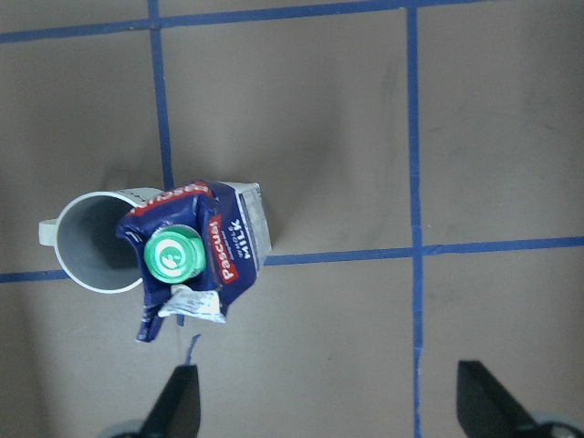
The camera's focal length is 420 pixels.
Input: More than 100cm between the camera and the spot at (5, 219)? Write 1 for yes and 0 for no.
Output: 0
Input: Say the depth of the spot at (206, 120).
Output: 41cm
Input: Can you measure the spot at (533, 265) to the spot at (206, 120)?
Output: 36cm
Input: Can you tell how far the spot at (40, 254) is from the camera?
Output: 43cm
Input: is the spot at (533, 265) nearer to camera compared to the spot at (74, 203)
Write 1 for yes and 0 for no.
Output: 0
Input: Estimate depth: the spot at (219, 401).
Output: 45cm
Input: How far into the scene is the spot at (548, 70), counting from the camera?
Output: 40cm
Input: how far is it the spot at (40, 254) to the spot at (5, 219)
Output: 5cm
